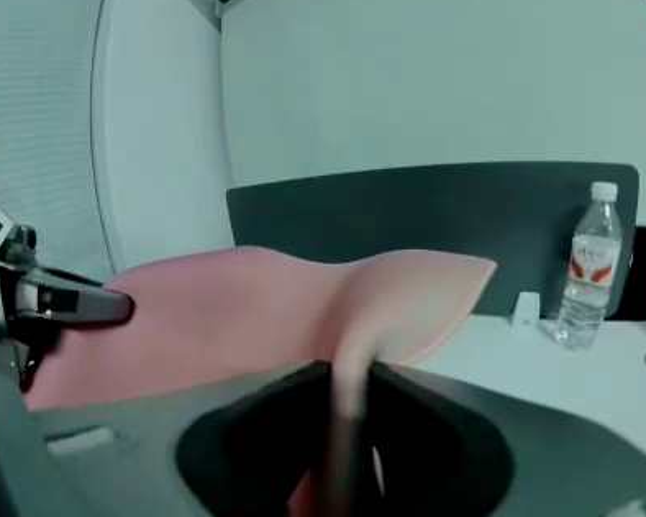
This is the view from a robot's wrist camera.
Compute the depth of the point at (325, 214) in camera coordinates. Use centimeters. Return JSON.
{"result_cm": 45.5}
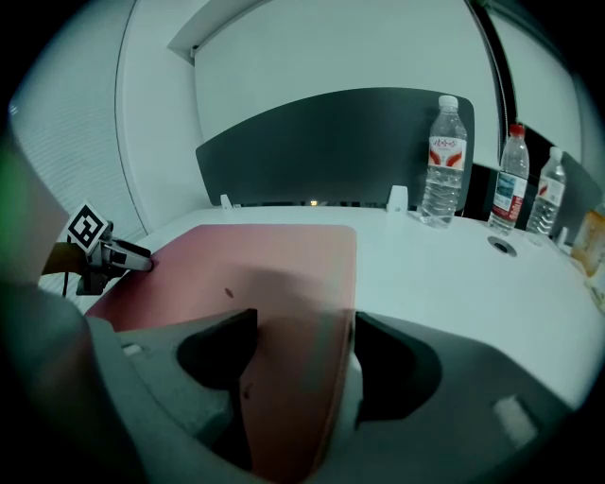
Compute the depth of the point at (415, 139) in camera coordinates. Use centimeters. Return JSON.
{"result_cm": 19.3}
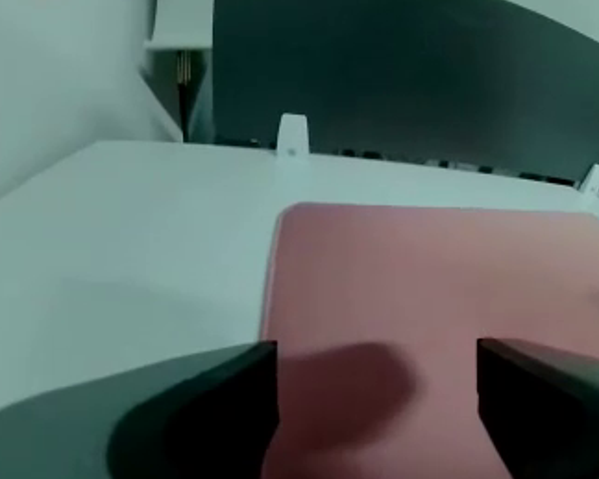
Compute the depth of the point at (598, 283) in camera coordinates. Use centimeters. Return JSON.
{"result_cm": 15.6}
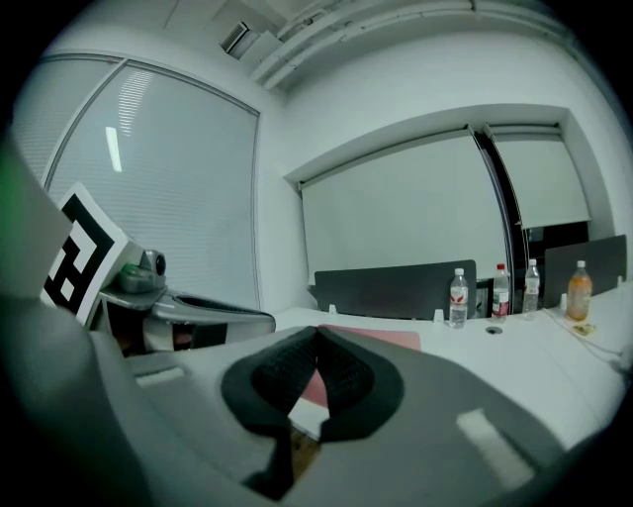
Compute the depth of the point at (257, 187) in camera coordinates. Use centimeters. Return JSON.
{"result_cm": 92.0}
